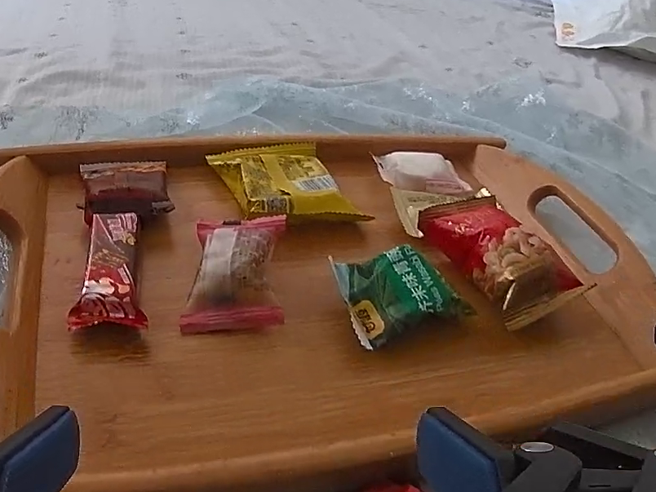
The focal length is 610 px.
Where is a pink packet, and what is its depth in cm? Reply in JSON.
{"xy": [237, 276], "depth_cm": 27.8}
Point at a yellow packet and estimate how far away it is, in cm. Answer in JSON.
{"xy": [281, 182], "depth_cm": 36.2}
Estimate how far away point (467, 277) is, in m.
0.313
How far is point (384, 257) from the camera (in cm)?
29.1
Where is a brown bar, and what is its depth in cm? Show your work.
Pixel: (126, 186)
Edges: (83, 190), (167, 189)
Apparent size = √((167 − 83)² + (190 − 189)²) = 84 px
Actual size ≈ 4.8 cm
Distance from the camera = focal length × actual size ÷ apparent size = 610 × 4.8 ÷ 84 = 34.9 cm
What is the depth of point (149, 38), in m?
0.656
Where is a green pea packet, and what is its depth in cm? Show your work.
Pixel: (396, 296)
Edges: (347, 307), (439, 272)
Apparent size = √((439 − 347)² + (307 − 272)²) = 98 px
Actual size ≈ 4.8 cm
Distance from the camera = focal length × actual size ÷ apparent size = 610 × 4.8 ÷ 98 = 29.9 cm
